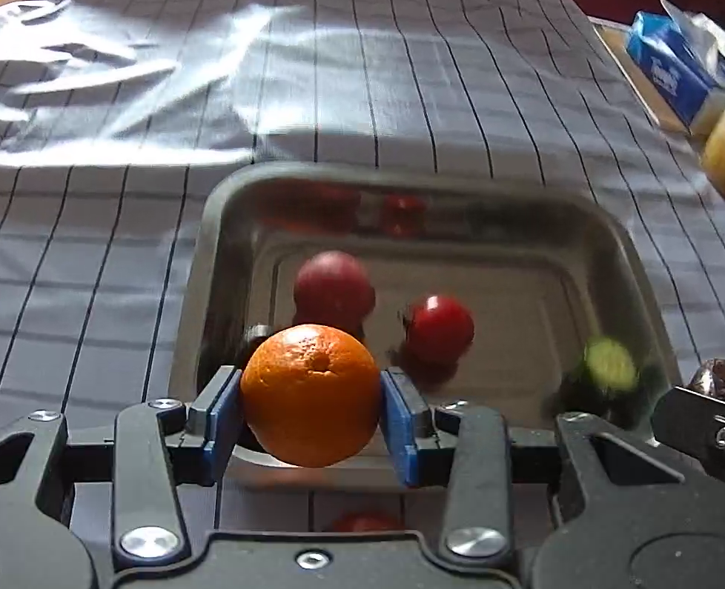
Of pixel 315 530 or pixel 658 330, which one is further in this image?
pixel 658 330

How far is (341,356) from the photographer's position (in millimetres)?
136

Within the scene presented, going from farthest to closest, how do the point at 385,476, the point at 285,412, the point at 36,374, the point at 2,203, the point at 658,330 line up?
the point at 2,203 → the point at 658,330 → the point at 36,374 → the point at 385,476 → the point at 285,412

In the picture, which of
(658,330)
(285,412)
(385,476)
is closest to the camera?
(285,412)

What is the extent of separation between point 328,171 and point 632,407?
217 millimetres

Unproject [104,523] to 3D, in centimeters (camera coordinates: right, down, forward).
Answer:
(-11.0, 10.3, 20.9)

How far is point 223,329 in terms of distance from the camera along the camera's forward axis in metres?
0.262

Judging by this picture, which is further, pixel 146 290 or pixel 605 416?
pixel 146 290

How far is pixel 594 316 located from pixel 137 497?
0.976ft

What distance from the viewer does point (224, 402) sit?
123 mm

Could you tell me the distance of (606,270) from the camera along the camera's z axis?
31.7cm

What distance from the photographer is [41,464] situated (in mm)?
73

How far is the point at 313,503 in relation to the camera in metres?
0.233

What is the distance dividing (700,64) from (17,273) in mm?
633

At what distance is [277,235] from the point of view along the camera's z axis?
1.020 feet

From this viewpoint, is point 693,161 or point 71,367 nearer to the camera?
point 71,367

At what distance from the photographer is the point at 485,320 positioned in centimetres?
30.6

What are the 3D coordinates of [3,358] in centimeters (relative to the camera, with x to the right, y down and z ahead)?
(-18.7, 3.7, 24.6)

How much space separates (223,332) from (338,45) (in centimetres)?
30.1

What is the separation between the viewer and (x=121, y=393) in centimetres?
24.9

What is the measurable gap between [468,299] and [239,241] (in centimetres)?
13.3

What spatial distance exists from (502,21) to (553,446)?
0.554 m

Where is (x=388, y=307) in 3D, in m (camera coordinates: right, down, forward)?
(0.014, 0.007, 0.303)
